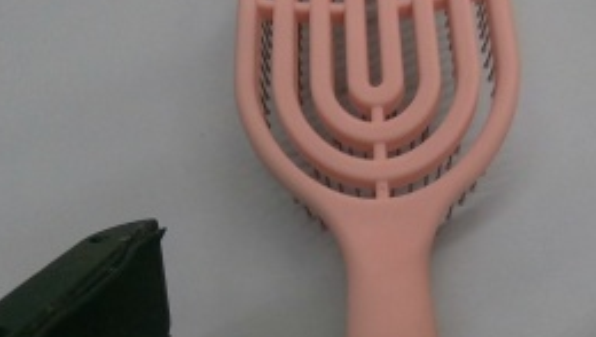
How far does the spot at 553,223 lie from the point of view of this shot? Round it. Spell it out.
fourteen centimetres
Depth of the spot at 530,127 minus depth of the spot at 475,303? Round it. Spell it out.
two centimetres
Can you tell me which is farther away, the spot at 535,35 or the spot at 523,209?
the spot at 535,35
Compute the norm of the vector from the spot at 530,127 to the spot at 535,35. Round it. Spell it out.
four centimetres
